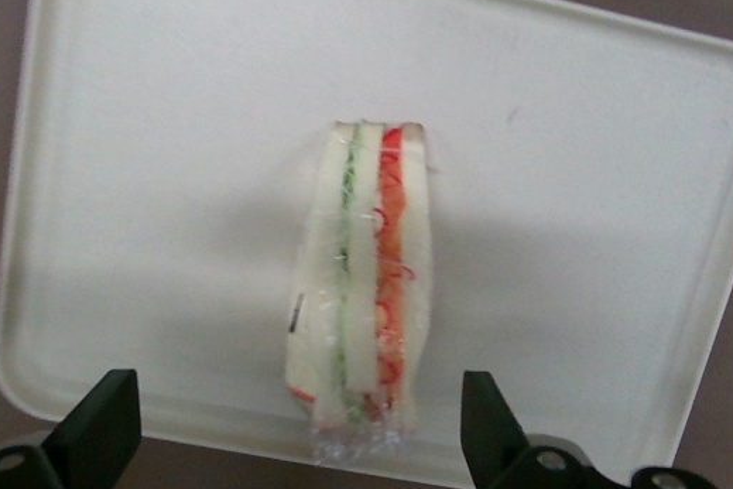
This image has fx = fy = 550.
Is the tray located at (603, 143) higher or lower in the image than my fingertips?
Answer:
higher
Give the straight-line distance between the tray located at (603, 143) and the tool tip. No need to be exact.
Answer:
0.21 m
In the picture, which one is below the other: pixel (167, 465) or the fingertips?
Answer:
pixel (167, 465)
